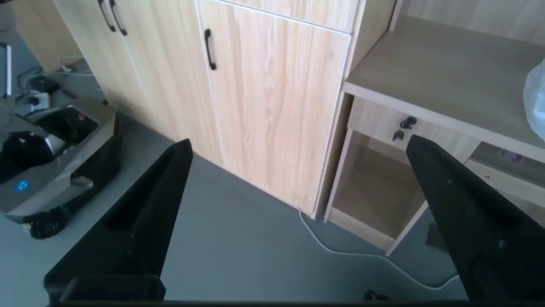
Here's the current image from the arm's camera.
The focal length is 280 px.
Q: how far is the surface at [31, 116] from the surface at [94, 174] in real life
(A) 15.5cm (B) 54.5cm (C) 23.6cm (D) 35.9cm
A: D
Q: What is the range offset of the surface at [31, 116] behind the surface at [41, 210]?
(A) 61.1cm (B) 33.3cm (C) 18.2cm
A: C
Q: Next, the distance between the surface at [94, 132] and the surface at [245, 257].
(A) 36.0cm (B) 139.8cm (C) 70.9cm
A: C
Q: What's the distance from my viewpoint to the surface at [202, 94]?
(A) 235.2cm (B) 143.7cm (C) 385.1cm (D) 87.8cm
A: D
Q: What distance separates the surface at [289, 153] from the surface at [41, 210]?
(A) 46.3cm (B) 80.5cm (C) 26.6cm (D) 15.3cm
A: B
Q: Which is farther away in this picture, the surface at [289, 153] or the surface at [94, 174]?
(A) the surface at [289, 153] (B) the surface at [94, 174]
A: B
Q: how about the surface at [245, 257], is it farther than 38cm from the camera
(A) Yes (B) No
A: A
